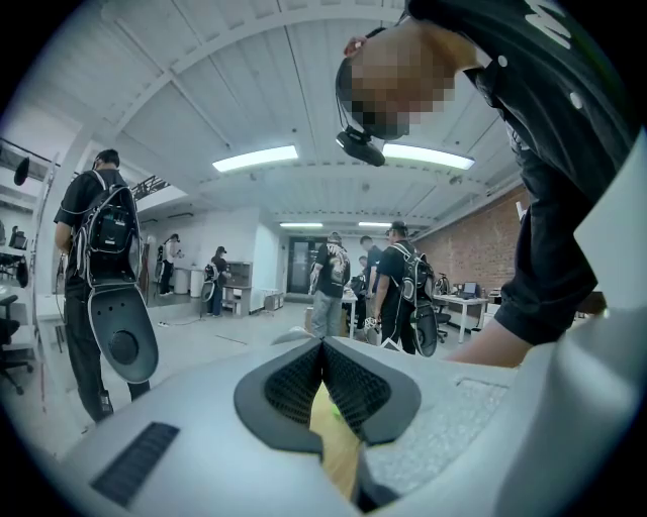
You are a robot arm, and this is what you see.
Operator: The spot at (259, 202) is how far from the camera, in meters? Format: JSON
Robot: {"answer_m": 3.77}
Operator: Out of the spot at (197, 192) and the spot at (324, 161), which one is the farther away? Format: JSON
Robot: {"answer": "spot at (197, 192)"}
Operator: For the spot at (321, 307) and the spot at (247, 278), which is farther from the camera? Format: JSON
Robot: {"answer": "spot at (247, 278)"}
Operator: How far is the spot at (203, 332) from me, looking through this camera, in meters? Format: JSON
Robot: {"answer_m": 2.06}
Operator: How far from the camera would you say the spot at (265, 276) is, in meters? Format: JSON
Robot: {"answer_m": 4.28}
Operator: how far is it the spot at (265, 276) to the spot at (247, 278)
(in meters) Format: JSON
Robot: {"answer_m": 0.77}
